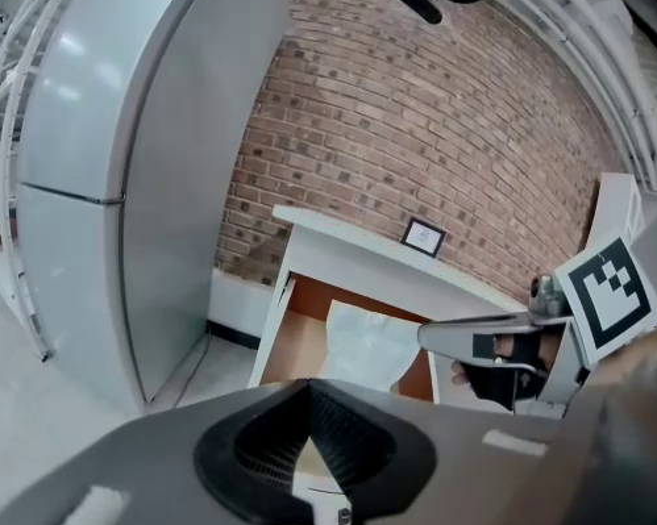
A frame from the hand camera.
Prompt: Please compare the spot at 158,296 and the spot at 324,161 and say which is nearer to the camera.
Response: spot at 158,296

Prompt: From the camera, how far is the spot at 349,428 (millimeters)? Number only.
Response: 67

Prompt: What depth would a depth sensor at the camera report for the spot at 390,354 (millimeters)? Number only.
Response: 183

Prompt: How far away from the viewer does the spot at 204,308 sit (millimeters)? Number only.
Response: 810

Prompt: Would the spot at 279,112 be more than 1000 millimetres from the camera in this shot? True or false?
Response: False.

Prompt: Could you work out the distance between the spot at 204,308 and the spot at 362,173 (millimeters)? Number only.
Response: 921

